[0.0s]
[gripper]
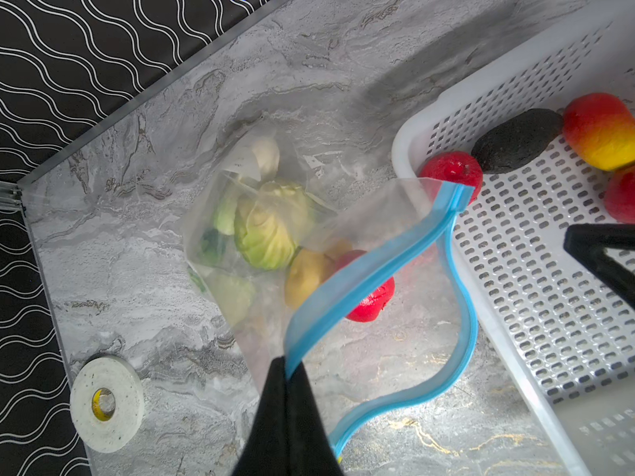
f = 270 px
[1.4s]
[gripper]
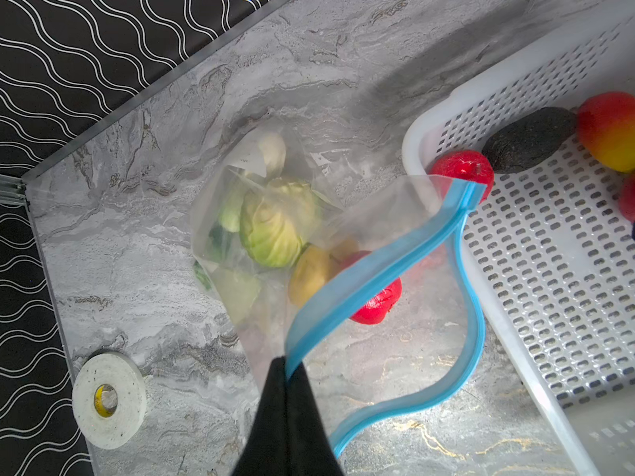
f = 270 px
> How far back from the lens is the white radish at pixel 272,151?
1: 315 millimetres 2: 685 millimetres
1: 315 millimetres
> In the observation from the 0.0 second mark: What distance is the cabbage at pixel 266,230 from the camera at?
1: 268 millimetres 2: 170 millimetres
1: 268 millimetres
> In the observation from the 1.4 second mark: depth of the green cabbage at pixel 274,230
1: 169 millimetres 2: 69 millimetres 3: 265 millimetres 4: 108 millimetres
3: 265 millimetres
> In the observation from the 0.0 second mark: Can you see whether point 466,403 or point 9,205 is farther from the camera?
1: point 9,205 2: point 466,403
1: point 9,205
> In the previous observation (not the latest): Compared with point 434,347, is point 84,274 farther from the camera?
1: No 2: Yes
2: Yes
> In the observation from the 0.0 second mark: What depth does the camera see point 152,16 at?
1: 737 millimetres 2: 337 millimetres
2: 337 millimetres
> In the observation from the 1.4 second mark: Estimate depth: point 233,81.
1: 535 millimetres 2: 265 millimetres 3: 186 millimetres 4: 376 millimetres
4: 376 millimetres
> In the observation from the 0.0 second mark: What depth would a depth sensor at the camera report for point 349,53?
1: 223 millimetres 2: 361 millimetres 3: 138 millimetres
2: 361 millimetres
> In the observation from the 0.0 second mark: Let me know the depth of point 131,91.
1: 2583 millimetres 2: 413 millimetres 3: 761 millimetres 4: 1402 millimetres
2: 413 millimetres
